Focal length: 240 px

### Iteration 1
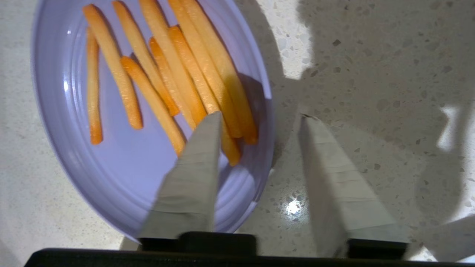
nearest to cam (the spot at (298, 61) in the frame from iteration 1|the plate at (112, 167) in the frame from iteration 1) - the spot at (298, 61) in the frame from iteration 1
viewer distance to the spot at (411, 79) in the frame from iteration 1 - 11.8 cm

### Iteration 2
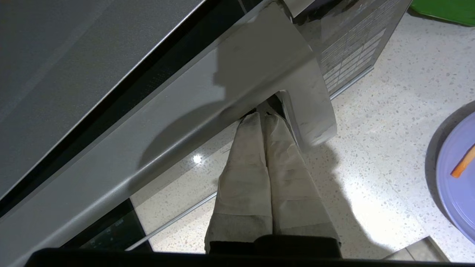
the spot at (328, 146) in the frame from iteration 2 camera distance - 35.5 cm
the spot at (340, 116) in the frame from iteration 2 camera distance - 35.5 cm
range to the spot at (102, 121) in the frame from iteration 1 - 20.4 cm
